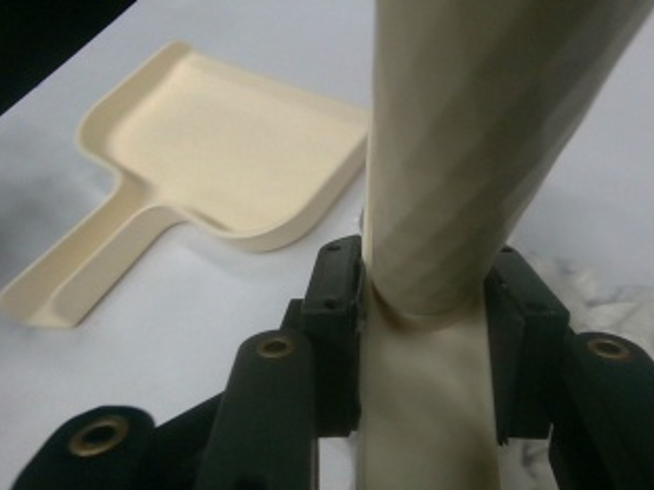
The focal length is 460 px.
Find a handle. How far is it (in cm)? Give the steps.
Position in the image: (53, 295)
Opposite edges: (24, 322), (148, 200)
Size in pixels = √((148 − 24)² + (322 − 200)²) = 174 px
True size ≈ 8.1 cm
Depth = focal length × true size ÷ size in pixels = 460 × 8.1 ÷ 174 = 21.4 cm
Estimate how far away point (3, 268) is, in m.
0.248
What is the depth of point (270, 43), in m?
0.301
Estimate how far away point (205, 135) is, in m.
0.263
